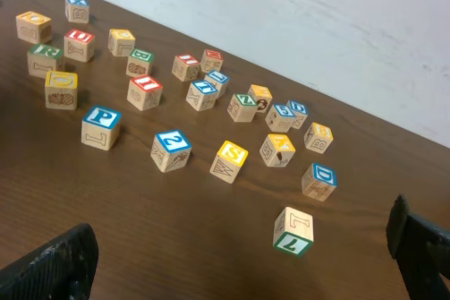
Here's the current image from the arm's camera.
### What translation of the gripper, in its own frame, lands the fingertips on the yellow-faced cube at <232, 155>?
0.2 inches left / 3.1 inches down / 8.3 inches forward

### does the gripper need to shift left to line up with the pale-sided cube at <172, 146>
Yep

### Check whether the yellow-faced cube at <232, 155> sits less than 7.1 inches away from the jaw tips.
Nope

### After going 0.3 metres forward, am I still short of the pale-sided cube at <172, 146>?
Nope

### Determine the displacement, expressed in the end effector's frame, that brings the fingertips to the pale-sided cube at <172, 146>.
2.6 inches left / 2.4 inches down / 7.7 inches forward

